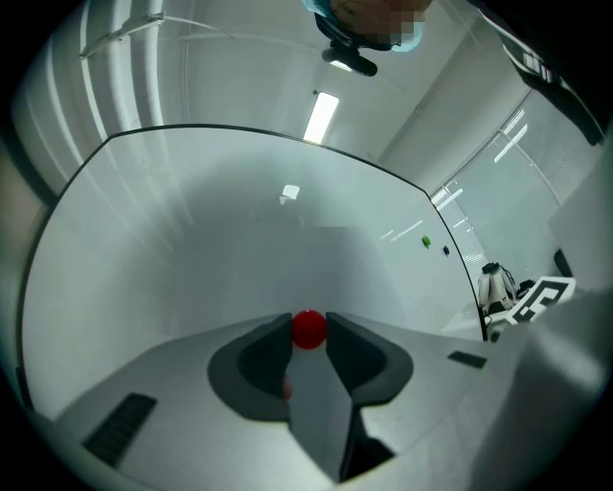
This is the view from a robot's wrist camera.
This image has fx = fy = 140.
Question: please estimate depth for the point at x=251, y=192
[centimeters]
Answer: It's roughly 20 centimeters from the lens.

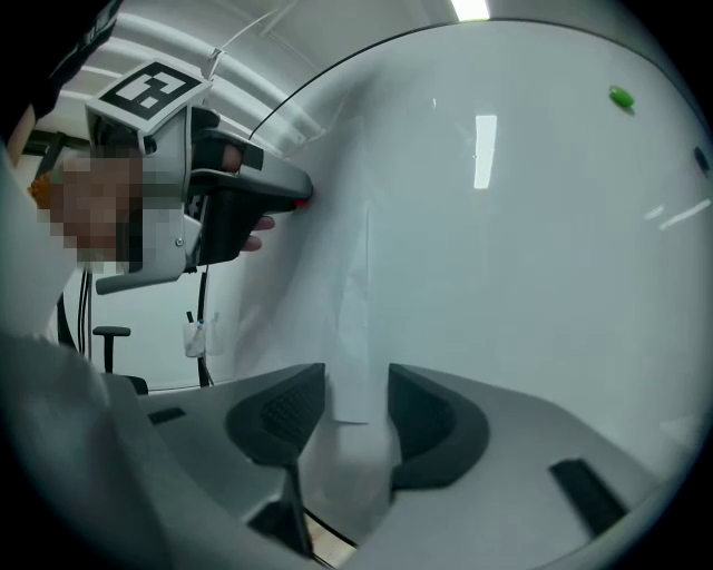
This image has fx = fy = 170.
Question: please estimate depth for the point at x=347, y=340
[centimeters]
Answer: It's roughly 12 centimeters from the lens.

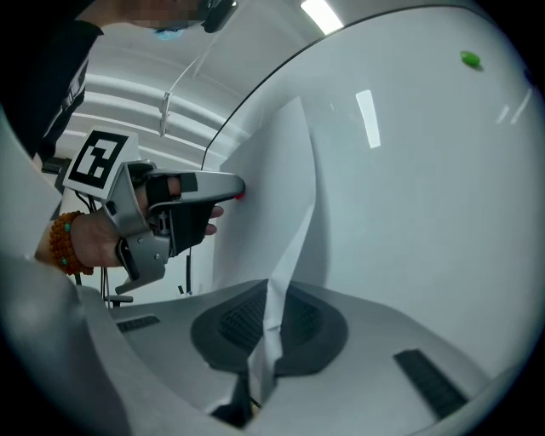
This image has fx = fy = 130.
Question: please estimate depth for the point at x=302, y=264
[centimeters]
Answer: It's roughly 14 centimeters from the lens.

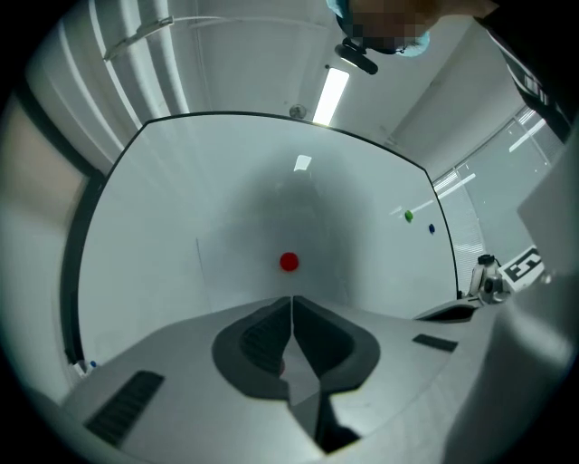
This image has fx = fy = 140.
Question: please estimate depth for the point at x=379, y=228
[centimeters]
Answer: It's roughly 28 centimeters from the lens.

